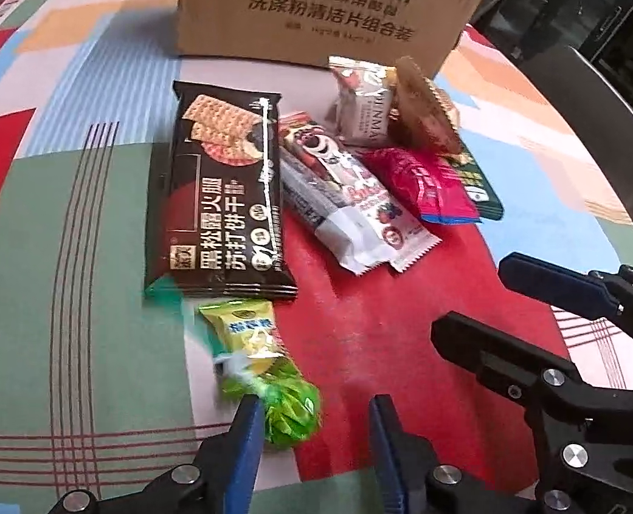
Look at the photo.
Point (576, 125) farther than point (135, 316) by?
about 409 millimetres
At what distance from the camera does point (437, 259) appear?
about 207 millimetres
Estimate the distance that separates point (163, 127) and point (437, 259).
about 181 millimetres
